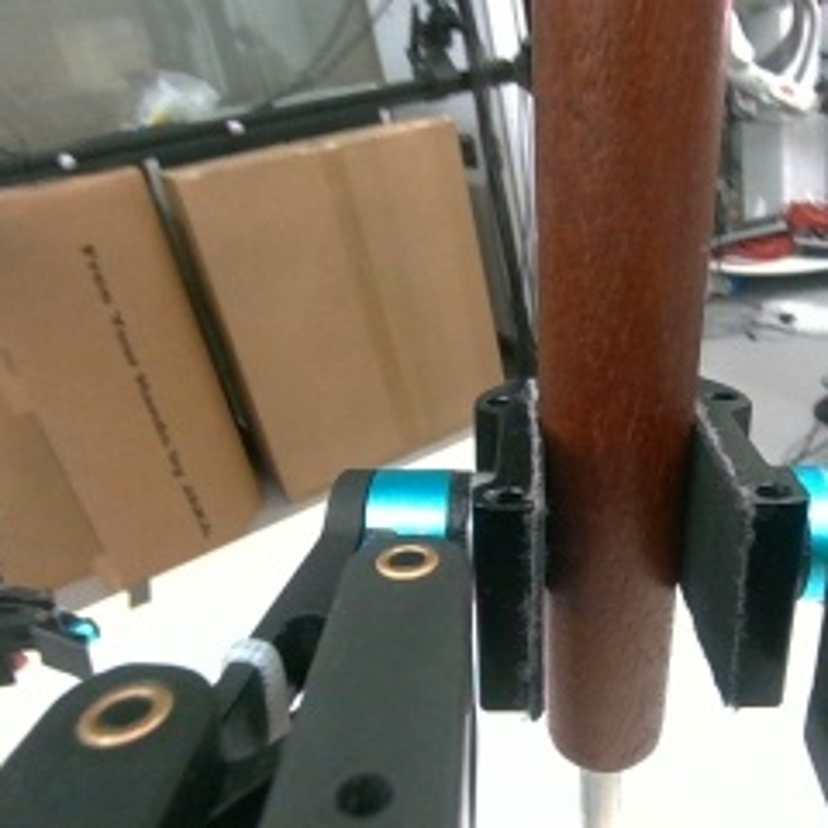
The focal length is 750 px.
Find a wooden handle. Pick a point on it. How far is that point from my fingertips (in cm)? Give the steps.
Where the fingertips would meet: at (586, 456), depth ≈ 11.2 cm
Wooden handle: at (626, 53), depth ≈ 7.3 cm
Forward = object depth - fingertip depth = 7.3 - 11.2 = -3.9 cm
Right of the fingertips ≈ 0.1 cm
Down from the fingertips ≈ -4.2 cm
Distance = √(forward² + right² + down²) = √((-3.9)² + 0.1² + (-4.2)²) = 5.7 cm
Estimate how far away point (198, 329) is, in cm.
187.1
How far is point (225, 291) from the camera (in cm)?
183.9
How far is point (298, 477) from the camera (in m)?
2.102
